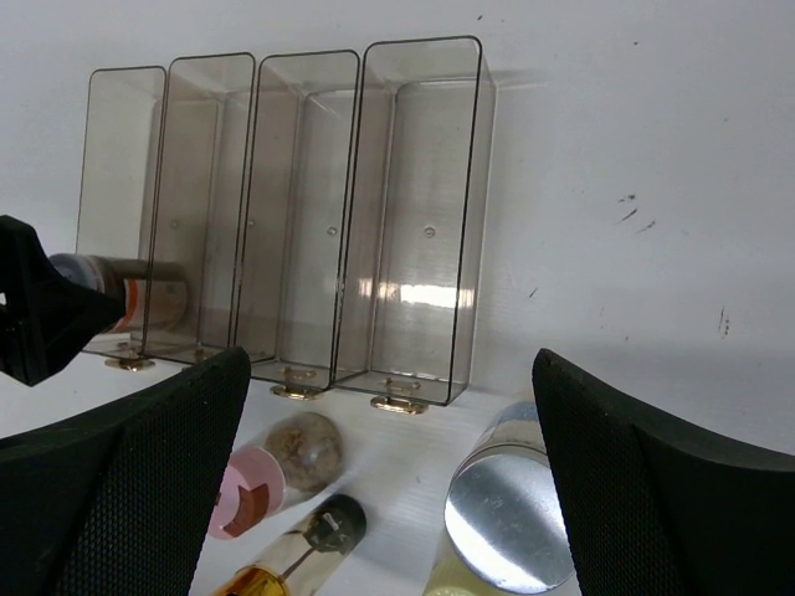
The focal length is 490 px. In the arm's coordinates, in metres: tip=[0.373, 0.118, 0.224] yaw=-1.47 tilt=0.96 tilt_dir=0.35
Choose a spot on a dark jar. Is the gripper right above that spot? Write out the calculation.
Dark jar: pixel (299, 555)
Going straight down, the gripper lands at: (497, 335)
Error right in the image ≈ -0.108 m
Error up in the image ≈ -0.134 m
Image right, in the arm's axes = (cos(yaw), sin(yaw)) = (cos(-1.47), sin(-1.47)) = (0.101, -0.995)
Image up, in the arm's axes = (-sin(yaw), cos(yaw)) = (0.995, 0.101)
Move = error right × image right + error up × image up = -0.108 × (0.101, -0.995) + (-0.134) × (0.995, 0.101) = (-0.144, 0.094) m
New position = tip + move = (0.373, 0.118) + (-0.144, 0.094) = (0.229, 0.212) m
Length of the move = √((-0.144)² + 0.094²) = 0.172 m
Lined up (within 0.02 m)? 0.172 ≥ 0.02, so no
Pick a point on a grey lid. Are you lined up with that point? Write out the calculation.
Grey lid: pixel (509, 528)
Going straight down, the gripper lands at: (497, 335)
Error right in the image ≈ 0.028 m
Error up in the image ≈ -0.071 m
Image right, in the arm's axes = (cos(yaw), sin(yaw)) = (cos(-1.47), sin(-1.47)) = (0.101, -0.995)
Image up, in the arm's axes = (-sin(yaw), cos(yaw)) = (0.995, 0.101)
Move = error right × image right + error up × image up = 0.028 × (0.101, -0.995) + (-0.071) × (0.995, 0.101) = (-0.068, -0.035) m
New position = tip + move = (0.373, 0.118) + (-0.068, -0.035) = (0.305, 0.083) m
Length of the move = √((-0.068)² + (-0.035)²) = 0.076 m
Lined up (within 0.02 m)? 0.076 ≥ 0.02, so no
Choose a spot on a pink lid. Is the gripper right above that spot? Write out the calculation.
Pink lid: pixel (242, 497)
Going straight down, the gripper lands at: (497, 335)
Error right in the image ≈ -0.132 m
Error up in the image ≈ -0.093 m
Image right, in the arm's axes = (cos(yaw), sin(yaw)) = (cos(-1.47), sin(-1.47)) = (0.101, -0.995)
Image up, in the arm's axes = (-sin(yaw), cos(yaw)) = (0.995, 0.101)
Move = error right × image right + error up × image up = -0.132 × (0.101, -0.995) + (-0.093) × (0.995, 0.101) = (-0.106, 0.122) m
New position = tip + move = (0.373, 0.118) + (-0.106, 0.122) = (0.267, 0.240) m
Length of the move = √((-0.106)² + 0.122²) = 0.162 m
Lined up (within 0.02 m)? 0.162 ≥ 0.02, so no
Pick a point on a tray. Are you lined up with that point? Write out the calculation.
Tray: pixel (422, 186)
Going straight down, the gripper lands at: (497, 335)
Error right in the image ≈ -0.054 m
Error up in the image ≈ 0.110 m
Image right, in the arm's axes = (cos(yaw), sin(yaw)) = (cos(-1.47), sin(-1.47)) = (0.101, -0.995)
Image up, in the arm's axes = (-sin(yaw), cos(yaw)) = (0.995, 0.101)
Move = error right × image right + error up × image up = -0.054 × (0.101, -0.995) + 0.110 × (0.995, 0.101) = (0.104, 0.065) m
New position = tip + move = (0.373, 0.118) + (0.104, 0.065) = (0.477, 0.183) m
Length of the move = √(0.104² + 0.065²) = 0.123 m
Lined up (within 0.02 m)? 0.123 ≥ 0.02, so no
